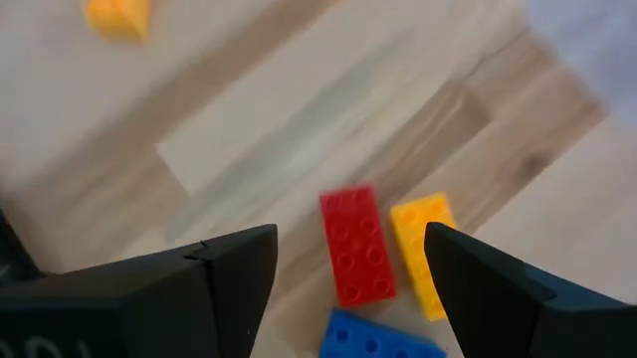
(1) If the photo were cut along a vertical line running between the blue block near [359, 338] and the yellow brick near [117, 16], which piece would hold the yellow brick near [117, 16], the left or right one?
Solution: Left
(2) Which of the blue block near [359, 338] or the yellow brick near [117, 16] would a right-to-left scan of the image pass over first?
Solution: The blue block
